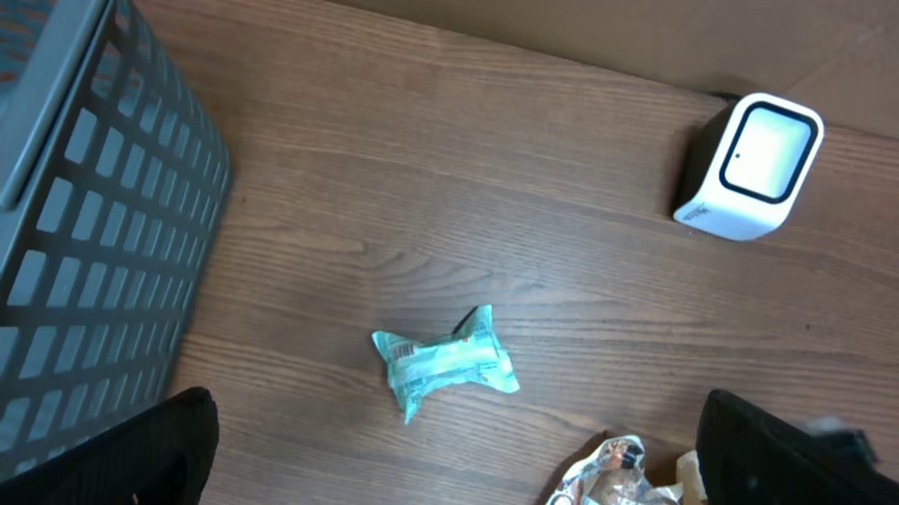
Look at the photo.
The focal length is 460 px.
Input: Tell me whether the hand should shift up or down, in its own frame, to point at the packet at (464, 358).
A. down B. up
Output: A.
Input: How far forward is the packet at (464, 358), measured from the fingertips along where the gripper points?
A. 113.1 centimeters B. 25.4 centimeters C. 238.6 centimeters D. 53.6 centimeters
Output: B.
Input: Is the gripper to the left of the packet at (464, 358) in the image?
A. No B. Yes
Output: B.
